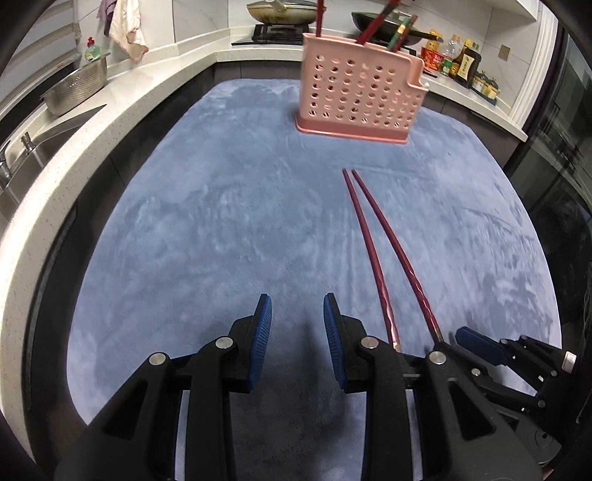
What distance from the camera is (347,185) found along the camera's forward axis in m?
0.252

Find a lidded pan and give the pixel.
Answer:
(281, 9)

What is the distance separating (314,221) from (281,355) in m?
0.127

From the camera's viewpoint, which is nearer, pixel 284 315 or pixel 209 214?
pixel 284 315

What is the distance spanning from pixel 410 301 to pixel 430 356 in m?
0.130

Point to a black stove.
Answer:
(278, 31)

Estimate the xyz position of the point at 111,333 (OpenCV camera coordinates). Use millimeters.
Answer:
(-168, 85, 143)

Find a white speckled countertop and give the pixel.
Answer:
(58, 158)

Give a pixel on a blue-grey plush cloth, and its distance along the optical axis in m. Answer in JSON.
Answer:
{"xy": [229, 207], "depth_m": 0.225}

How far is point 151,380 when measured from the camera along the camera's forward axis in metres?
0.054

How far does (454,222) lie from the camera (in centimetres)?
23.9

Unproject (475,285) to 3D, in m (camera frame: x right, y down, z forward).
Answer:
(0.200, 0.051, 0.193)

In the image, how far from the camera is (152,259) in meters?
0.187

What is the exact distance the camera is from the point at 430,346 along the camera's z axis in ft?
0.525

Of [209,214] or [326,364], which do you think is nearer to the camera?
[326,364]

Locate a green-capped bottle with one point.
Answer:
(92, 50)

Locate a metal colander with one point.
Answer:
[75,92]

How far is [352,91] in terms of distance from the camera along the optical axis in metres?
0.247

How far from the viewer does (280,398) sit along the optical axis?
0.137 meters

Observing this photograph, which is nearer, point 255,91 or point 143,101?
point 143,101

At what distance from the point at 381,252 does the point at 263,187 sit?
0.460 feet

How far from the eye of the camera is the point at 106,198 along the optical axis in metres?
0.264

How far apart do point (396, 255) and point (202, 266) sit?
7.15 inches
